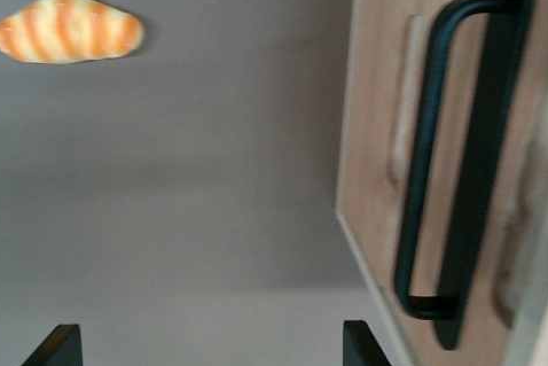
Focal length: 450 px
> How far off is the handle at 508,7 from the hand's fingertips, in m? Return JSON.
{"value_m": 0.173}
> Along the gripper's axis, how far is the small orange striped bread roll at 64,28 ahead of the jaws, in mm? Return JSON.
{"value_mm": 267}
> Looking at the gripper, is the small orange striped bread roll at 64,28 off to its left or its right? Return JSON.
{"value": "left"}
